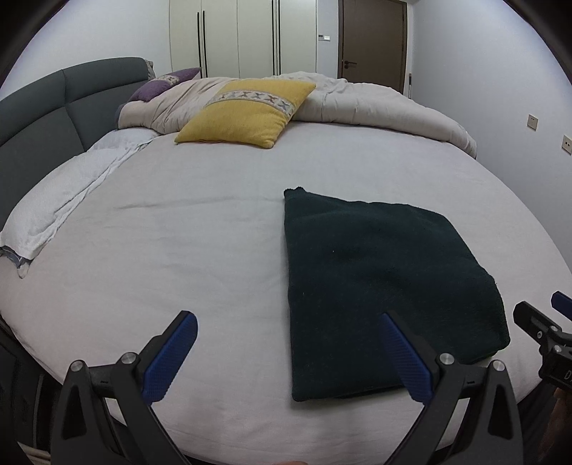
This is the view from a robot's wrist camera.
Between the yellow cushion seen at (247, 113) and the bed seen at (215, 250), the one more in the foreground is the bed.
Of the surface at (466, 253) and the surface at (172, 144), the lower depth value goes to the surface at (466, 253).
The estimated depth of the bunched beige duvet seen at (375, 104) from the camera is 72 centimeters.
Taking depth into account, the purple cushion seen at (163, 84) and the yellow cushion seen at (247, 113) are 74 centimeters apart.
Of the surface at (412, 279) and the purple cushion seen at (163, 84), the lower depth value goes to the surface at (412, 279).
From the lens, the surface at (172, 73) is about 86 centimeters away.
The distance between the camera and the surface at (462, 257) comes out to 24 centimeters.
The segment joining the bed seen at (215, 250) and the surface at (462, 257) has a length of 35 centimeters.
